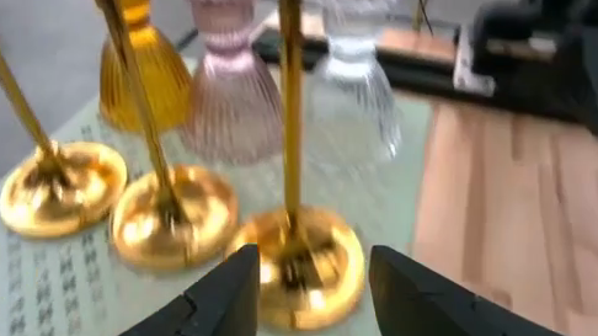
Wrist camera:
Give me the in-plane correction for aiming the gripper at the amber ribbed holder near 163,69. -> 8.6 cm left / 4.2 cm up
Is the gold candle stick holder near 64,186 on the left or right of the gripper as seen in the photo? -> left
Still short of the gold candle stick holder near 64,186 after the jaws advance 4 cm straight ahead? -> yes
